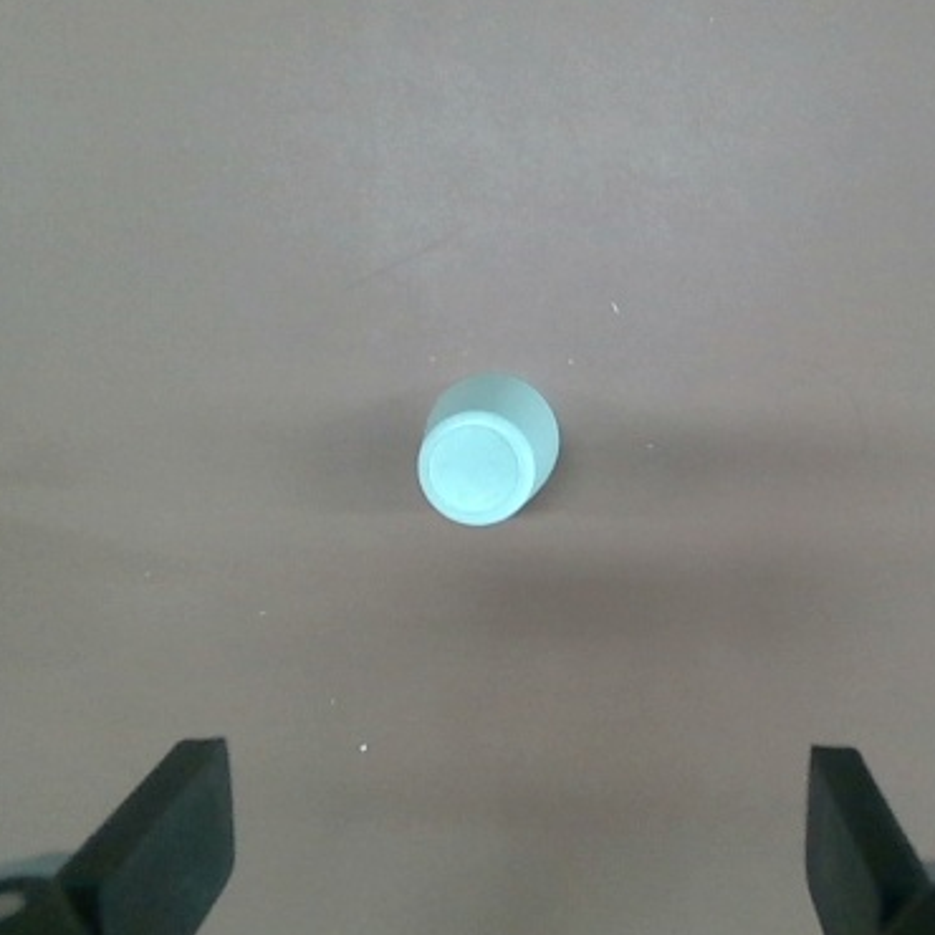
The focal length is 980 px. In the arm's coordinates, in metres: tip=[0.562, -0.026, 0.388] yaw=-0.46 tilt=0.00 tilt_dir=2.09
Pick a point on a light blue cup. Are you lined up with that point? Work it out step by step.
Light blue cup: at (491, 446)
Spot straight below the gripper: (570, 439)
Offset right in the image ≈ -0.036 m
Offset up in the image ≈ 0.009 m
Image right, in the arm's axes = (cos(yaw), sin(yaw)) = (cos(-0.46), sin(-0.46)) = (0.896, -0.444)
Image up, in the arm's axes = (-sin(yaw), cos(yaw)) = (0.444, 0.896)
Move = offset right * image right + offset up * image up = -0.036 * (0.896, -0.444) + 0.009 * (0.444, 0.896) = (-0.028, 0.024) m
New position = tip + move = (0.562, -0.026) + (-0.028, 0.024) = (0.534, -0.002) m
Distance to move = sqrt((-0.028)^2 + 0.024^2) = 0.037 m
Lined up (within 0.02 m)? 0.037 >= 0.02, so no
